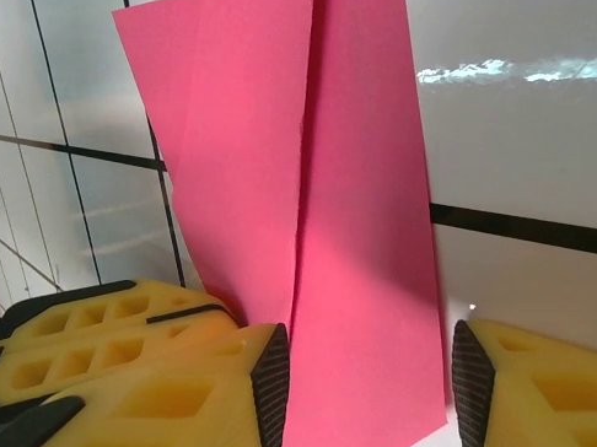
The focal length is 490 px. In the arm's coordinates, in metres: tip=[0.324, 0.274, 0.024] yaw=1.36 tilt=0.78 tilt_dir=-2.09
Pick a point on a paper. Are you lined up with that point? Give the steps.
Paper: pixel (337, 236)
Where the gripper would land if it went straight down: (409, 321)
Error right in the image: about -0.020 m
Error up in the image: about 0.014 m
Image right, in the arm's axes = (cos(yaw), sin(yaw)) = (cos(1.36), sin(1.36)) = (0.209, 0.978)
Image up, in the arm's axes = (-sin(yaw), cos(yaw)) = (-0.978, 0.209)
Move = error right * image right + error up * image up = -0.020 * (0.209, 0.978) + 0.014 * (-0.978, 0.209) = (-0.018, -0.017) m
Target = tip + move = (0.324, 0.274) + (-0.018, -0.017) = (0.306, 0.257) m
Length of the move = sqrt((-0.018)^2 + (-0.017)^2) = 0.025 m
Lined up (within 0.02 m)? 0.025 >= 0.02, so no
